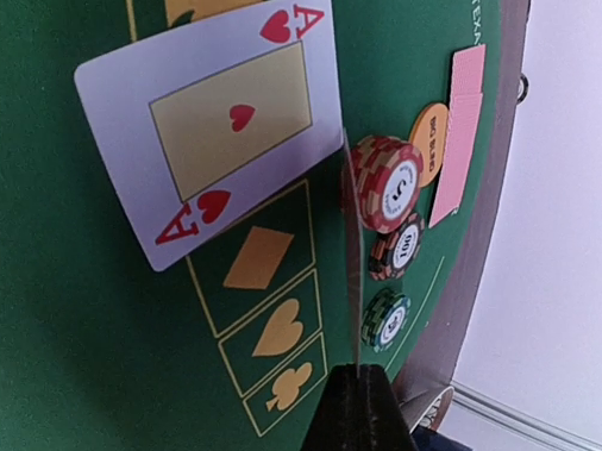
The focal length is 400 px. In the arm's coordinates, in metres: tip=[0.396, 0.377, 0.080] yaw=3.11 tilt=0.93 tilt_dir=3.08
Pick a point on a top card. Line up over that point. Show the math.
Top card: pixel (209, 112)
Spot straight below the gripper: (210, 288)
Error right in the image ~ 0.011 m
Error up in the image ~ 0.058 m
Image right, in the arm's axes = (cos(yaw), sin(yaw)) = (cos(3.11), sin(3.11)) = (-1.000, 0.032)
Image up, in the arm's axes = (-sin(yaw), cos(yaw)) = (-0.032, -1.000)
Move = error right * image right + error up * image up = 0.011 * (-1.000, 0.032) + 0.058 * (-0.032, -1.000) = (-0.013, -0.058) m
Goal = tip + move = (0.396, 0.377) + (-0.013, -0.058) = (0.383, 0.319) m
Length of the move = sqrt((-0.013)**2 + (-0.058)**2) = 0.059 m
Lined up to begin with (within 0.02 m)? 0.059 >= 0.02, so no
